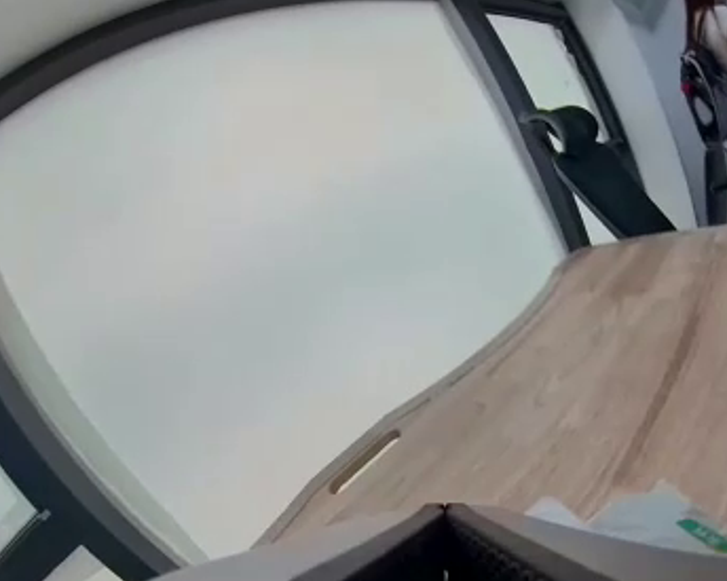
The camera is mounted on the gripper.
farthest of point [402, 134] and point [387, 461] ... Point [402, 134]
farthest of point [408, 501] and point [620, 446] ... Point [408, 501]
farthest of point [584, 271] and point [632, 87] ... Point [632, 87]
point [402, 134] to point [620, 446] dist ... 935 mm
viewer distance to point [168, 252] ... 672 mm
straight-line distance point [632, 87] to point [168, 252] ... 2121 mm
